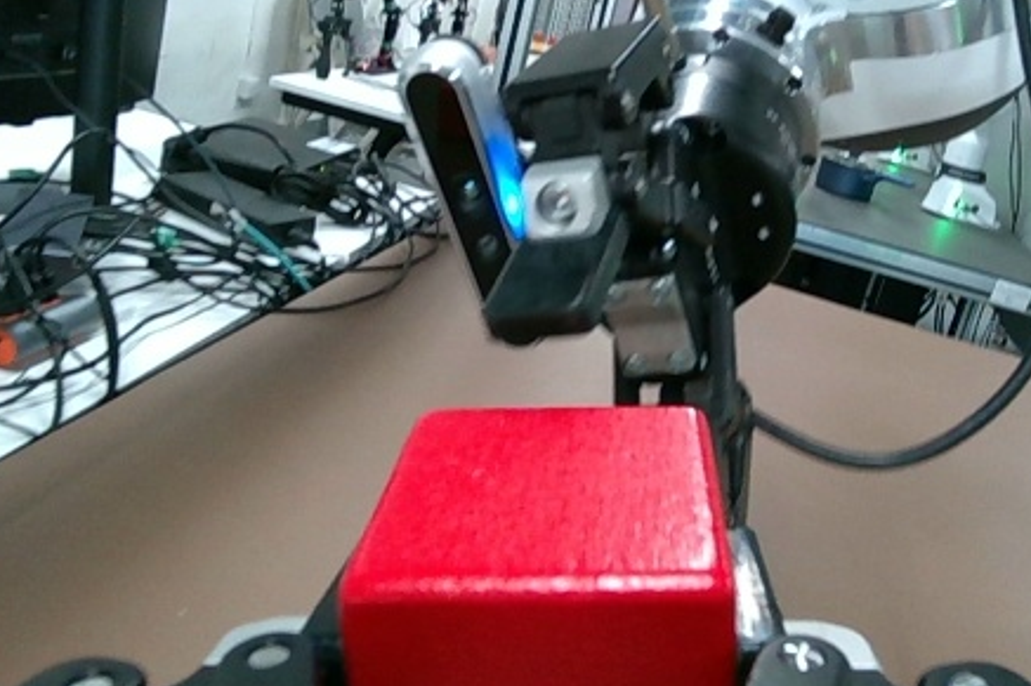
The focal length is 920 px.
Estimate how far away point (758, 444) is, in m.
0.876
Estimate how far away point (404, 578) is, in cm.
11.2
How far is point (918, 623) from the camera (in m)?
0.663
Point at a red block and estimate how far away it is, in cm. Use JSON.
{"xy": [539, 585], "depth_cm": 11.0}
